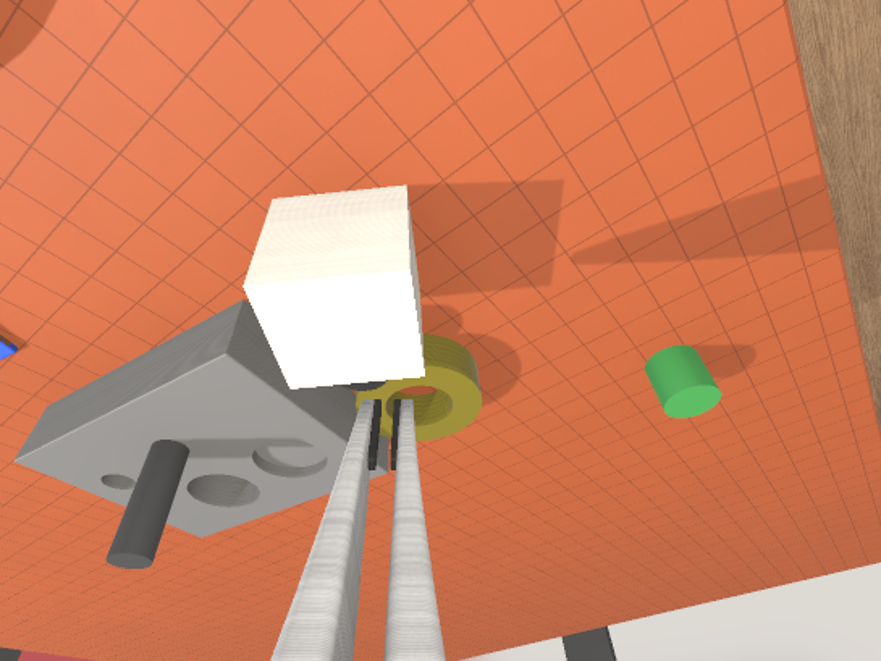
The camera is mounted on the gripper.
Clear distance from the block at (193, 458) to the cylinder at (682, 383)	13.8 centimetres
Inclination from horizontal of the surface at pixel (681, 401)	1°
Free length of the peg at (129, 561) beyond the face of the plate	4.9 centimetres
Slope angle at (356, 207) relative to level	90°
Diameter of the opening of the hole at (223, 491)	3.6 centimetres
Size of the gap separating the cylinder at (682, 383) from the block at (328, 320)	12.5 centimetres
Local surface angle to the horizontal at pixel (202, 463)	0°
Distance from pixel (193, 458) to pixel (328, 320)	13.1 centimetres
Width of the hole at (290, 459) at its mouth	3.5 centimetres
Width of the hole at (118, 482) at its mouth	1.6 centimetres
